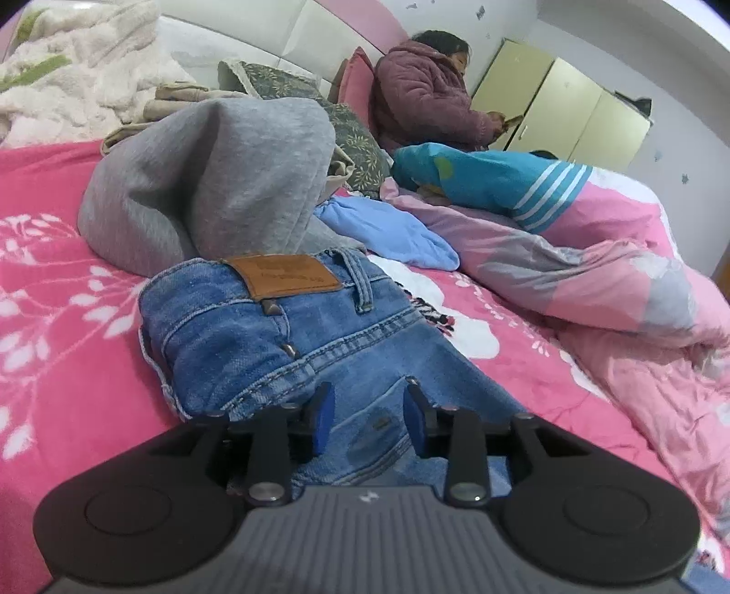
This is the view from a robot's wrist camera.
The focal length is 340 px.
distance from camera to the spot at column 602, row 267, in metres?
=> Around 0.454m.
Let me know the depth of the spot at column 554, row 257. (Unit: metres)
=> Depth: 0.481m.
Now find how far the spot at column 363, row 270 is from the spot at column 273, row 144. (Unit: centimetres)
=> I get 9.6cm.
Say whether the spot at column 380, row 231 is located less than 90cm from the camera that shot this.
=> Yes
